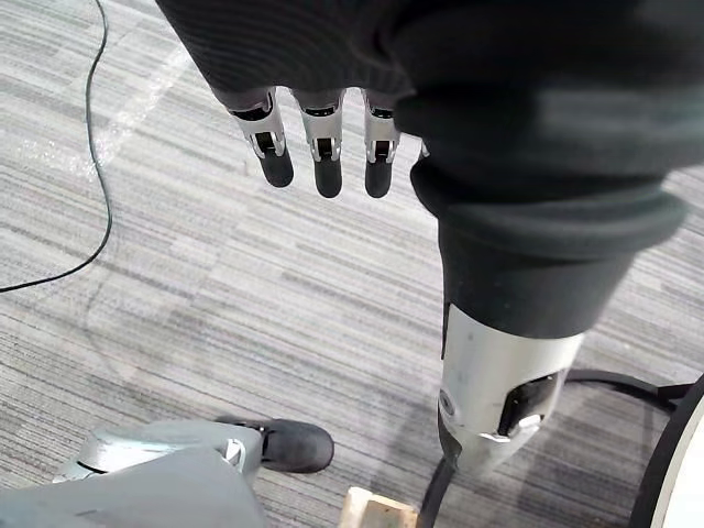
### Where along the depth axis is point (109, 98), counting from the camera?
68.3cm

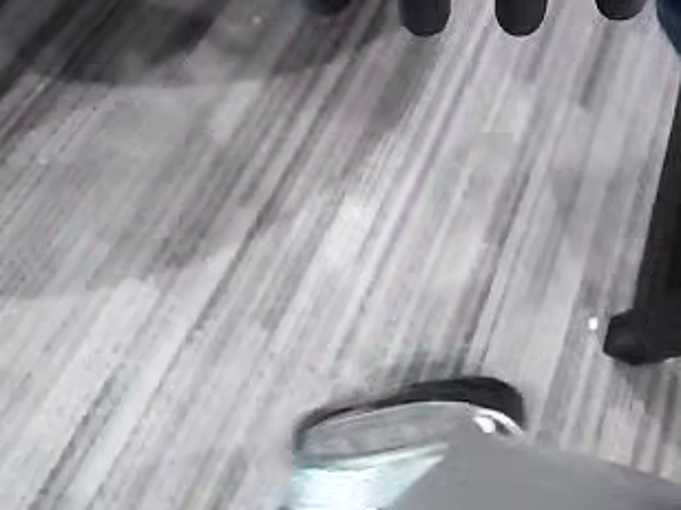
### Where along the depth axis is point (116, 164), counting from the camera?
64.0cm

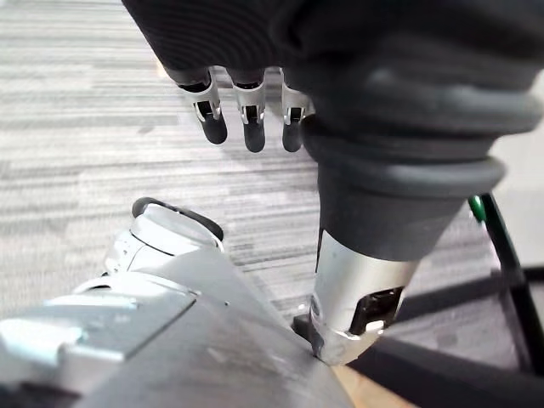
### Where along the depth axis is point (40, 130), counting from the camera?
57.5cm

